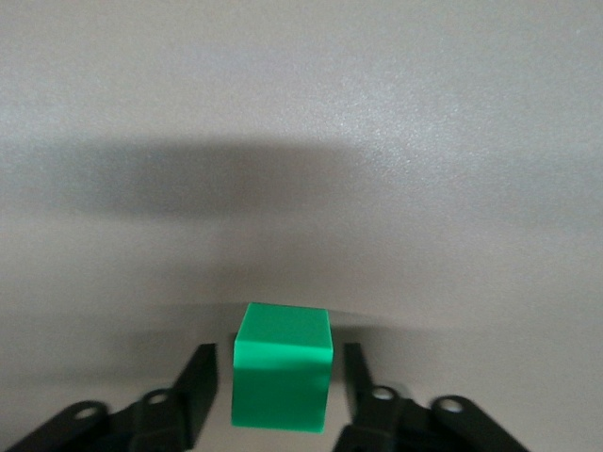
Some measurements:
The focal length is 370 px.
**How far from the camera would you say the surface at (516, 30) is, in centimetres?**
13.3cm.

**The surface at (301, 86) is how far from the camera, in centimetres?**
Its depth is about 13.8cm.

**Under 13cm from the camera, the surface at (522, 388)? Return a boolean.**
false

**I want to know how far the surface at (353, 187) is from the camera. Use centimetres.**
Depth: 14.5cm.

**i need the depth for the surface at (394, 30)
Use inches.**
I'd say 5.2in.

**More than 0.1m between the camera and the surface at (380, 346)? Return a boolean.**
true

